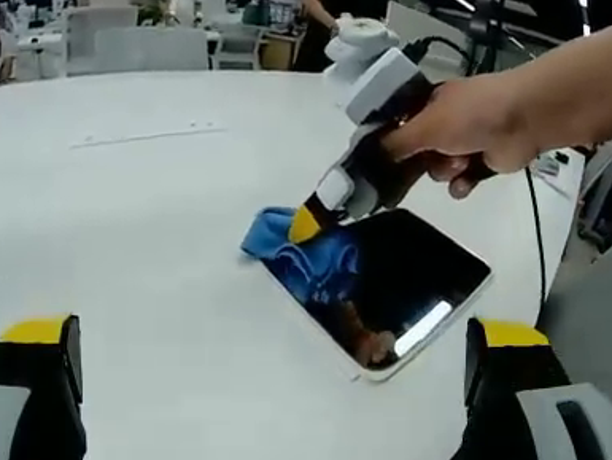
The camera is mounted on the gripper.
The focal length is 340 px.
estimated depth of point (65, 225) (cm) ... 30
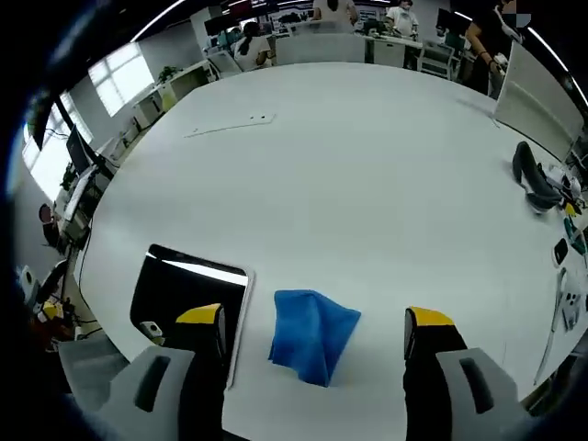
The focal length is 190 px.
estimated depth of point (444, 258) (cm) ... 21
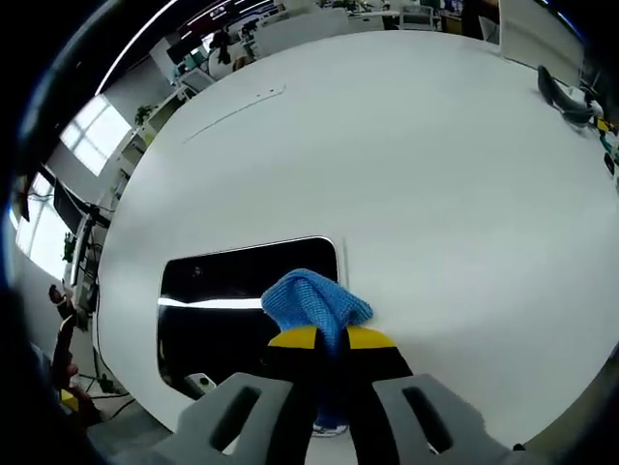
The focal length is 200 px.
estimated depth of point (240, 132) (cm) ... 29
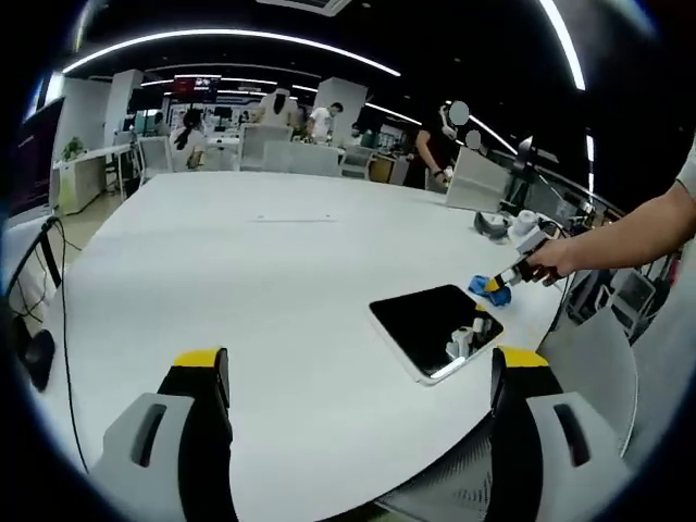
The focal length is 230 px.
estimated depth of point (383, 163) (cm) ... 466
